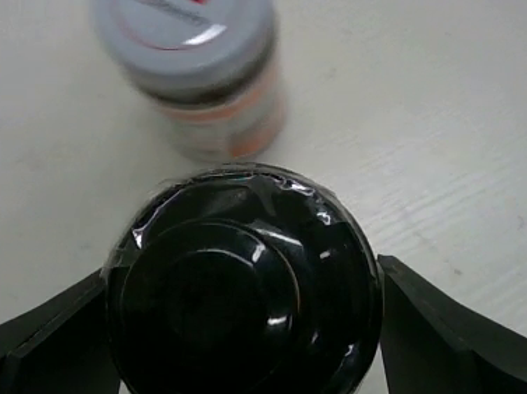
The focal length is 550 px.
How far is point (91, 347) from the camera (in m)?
0.11
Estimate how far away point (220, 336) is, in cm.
10.3
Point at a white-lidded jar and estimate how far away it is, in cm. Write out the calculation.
Position in the image: (183, 14)
Endpoints: (108, 49), (276, 29)
Apparent size = sqrt((276 - 108)^2 + (49 - 29)^2) = 169 px
Actual size: about 5.5 cm
Distance = focal length * actual size / apparent size = 550 * 5.5 / 169 = 17.9 cm
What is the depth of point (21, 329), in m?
0.10
